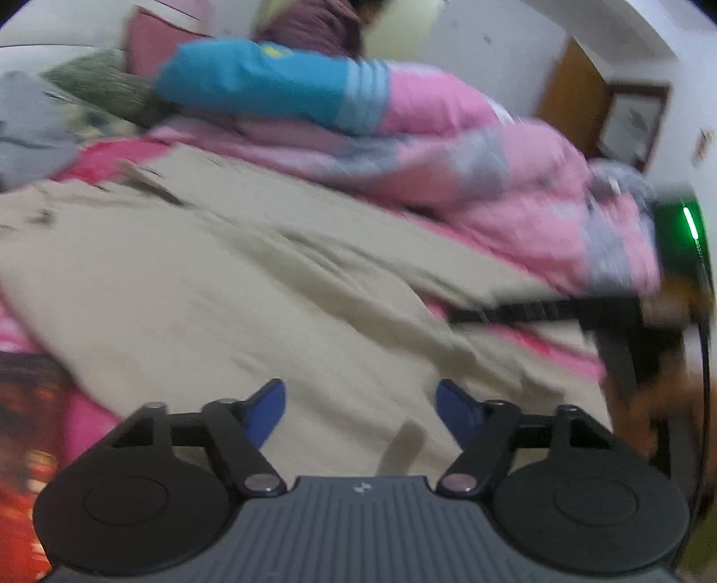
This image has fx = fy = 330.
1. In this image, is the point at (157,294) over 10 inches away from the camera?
No.
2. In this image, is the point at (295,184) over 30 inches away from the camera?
No.
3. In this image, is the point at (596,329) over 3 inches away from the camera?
Yes.
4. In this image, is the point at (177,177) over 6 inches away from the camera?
Yes.
